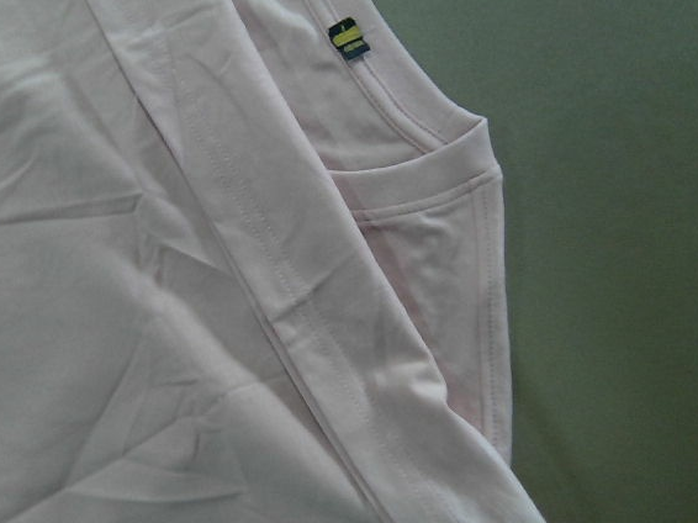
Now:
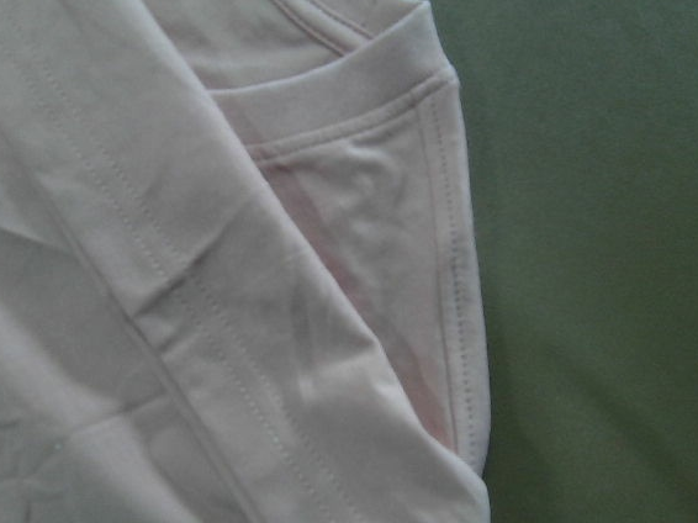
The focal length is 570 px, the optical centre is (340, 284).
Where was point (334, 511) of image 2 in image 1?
[394, 459]
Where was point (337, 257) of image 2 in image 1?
[408, 292]
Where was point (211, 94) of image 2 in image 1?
[331, 174]
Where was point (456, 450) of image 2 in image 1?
[482, 425]
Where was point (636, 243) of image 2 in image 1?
[619, 299]
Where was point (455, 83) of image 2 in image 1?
[500, 178]
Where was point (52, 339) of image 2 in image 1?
[219, 331]
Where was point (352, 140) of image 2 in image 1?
[425, 212]
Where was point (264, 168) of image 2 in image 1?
[363, 226]
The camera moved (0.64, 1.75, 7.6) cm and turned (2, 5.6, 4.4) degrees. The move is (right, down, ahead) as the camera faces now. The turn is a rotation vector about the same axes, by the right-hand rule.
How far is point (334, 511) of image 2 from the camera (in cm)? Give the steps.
Match in image 1: (394, 459)
Lens distortion: small
With the camera's turn undone = (394, 459) rotated by (-2, -5.6, -4.4) degrees = (353, 477)
Parallax in y = 477 - 511 = -34 px
Pixels from centre = 477 - 284 = 193 px
Depth = (focal length · move down - pixels from centre · move ahead) / parallax = (570 · 1.75 - 193 · 7.6) / (-34) = (997.5 - 1466.8) / (-34) = -469.3 / (-34) = 13.8 cm
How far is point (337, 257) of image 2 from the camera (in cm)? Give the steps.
Match in image 1: (408, 292)
Lens distortion: small
With the camera's turn undone = (408, 292) rotated by (-2, -5.6, -4.4) degrees = (353, 309)
Parallax in y = 309 - 257 = 52 px
Pixels from centre = 309 - 284 = 25 px
Depth = (focal length · move down - pixels from centre · move ahead) / parallax = (570 · 1.75 - 25 · 7.6) / 52 = (997.5 - 190) / 52 = 807.5 / 52 = 15.5 cm
